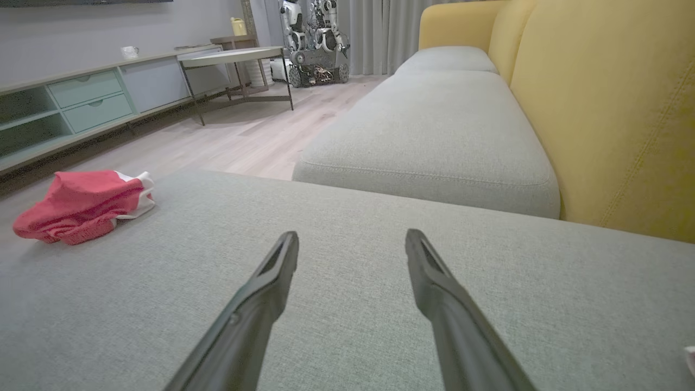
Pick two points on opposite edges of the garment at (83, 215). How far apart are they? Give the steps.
Actual size ≈ 9.8 cm
Opposite edges: (82, 171), (84, 241)
Size in the image = √((84 − 82)² + (241 − 171)²) = 70 px
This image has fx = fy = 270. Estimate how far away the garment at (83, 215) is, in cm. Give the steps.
Depth = focal length × actual size / size in the image = 270 × 9.8 / 70 = 37.8 cm
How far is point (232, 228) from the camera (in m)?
0.342
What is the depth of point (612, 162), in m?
0.391
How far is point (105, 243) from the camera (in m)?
0.344
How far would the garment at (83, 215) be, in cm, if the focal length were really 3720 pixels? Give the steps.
Depth = focal length × actual size / size in the image = 3720 × 9.8 / 70 = 520.8 cm
